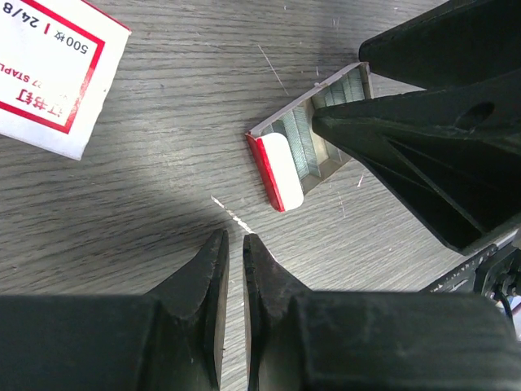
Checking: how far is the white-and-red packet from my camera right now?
I'd say 8.2 cm.

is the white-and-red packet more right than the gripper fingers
nope

